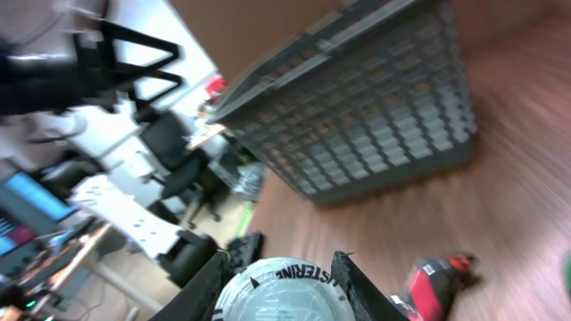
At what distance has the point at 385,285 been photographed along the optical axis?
0.39 meters

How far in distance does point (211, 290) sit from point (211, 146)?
262.6 centimetres

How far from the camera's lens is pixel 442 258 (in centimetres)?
37.1

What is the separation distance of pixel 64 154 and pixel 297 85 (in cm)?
41.5

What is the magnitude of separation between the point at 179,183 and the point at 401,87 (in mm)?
2398

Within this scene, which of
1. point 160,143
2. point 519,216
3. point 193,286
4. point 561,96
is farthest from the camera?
point 160,143

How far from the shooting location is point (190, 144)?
8.455ft

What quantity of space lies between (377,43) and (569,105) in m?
0.33

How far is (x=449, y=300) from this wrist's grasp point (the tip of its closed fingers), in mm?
319

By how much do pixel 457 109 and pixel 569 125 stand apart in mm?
159

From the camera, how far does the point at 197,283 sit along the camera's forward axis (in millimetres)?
71

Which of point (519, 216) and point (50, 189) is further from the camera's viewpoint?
point (50, 189)

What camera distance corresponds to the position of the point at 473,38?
2.383 feet

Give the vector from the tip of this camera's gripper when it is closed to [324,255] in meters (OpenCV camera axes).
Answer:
(0.071, 0.129, 0.399)

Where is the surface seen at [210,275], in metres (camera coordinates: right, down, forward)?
(-0.019, 0.030, 0.074)

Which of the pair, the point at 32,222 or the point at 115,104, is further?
the point at 32,222

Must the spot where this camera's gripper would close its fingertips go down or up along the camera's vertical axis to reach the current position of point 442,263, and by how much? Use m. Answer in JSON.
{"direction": "down", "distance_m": 0.085}

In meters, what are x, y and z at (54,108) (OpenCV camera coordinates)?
(-0.238, -0.054, 0.299)

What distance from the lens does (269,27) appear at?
771 mm

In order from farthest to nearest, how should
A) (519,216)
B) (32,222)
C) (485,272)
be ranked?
(32,222) > (519,216) > (485,272)

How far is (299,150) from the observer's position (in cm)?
50.3

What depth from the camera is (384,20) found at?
13.11 inches

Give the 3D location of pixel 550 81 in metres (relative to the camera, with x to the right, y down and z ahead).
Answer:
(0.460, -0.134, 0.491)

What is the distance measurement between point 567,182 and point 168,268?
54.1 centimetres

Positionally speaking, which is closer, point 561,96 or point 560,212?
point 560,212

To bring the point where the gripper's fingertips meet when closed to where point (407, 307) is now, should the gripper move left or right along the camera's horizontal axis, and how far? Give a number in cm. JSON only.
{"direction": "right", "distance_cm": 14.3}

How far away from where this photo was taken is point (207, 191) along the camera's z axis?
2770 millimetres
